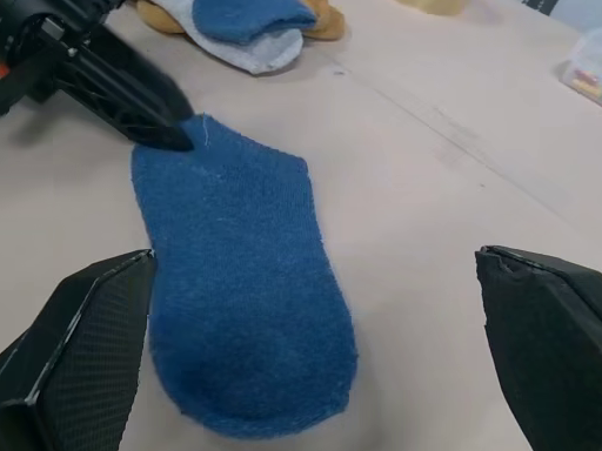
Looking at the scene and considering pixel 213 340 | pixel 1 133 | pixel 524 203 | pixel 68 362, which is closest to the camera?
pixel 68 362

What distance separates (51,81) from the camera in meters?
0.22

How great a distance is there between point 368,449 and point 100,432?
11.6 centimetres

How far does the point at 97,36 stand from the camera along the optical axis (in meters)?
0.23

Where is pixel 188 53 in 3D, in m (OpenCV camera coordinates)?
(-0.080, -0.123, 0.323)

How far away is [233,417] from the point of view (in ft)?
0.51

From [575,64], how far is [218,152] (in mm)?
386

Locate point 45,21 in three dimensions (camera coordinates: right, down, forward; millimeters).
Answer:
(-119, -96, 206)

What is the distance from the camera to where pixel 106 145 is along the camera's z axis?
235 mm

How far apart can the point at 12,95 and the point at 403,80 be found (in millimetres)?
285

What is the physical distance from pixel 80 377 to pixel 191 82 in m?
0.26

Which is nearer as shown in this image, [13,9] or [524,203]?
[13,9]

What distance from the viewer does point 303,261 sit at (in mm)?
213

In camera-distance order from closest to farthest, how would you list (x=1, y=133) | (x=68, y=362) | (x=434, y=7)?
(x=68, y=362) → (x=1, y=133) → (x=434, y=7)

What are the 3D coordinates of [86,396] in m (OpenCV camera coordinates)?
(-0.031, 0.025, 0.065)

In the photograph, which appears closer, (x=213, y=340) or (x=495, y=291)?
(x=495, y=291)

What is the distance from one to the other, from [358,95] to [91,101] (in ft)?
0.62

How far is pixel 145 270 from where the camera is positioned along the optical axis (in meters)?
0.09

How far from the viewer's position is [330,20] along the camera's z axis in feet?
1.32

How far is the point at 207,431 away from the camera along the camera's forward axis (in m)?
0.15

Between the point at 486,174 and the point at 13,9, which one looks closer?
the point at 13,9

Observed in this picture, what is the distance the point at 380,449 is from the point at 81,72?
209 millimetres

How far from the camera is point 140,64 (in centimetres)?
24.6
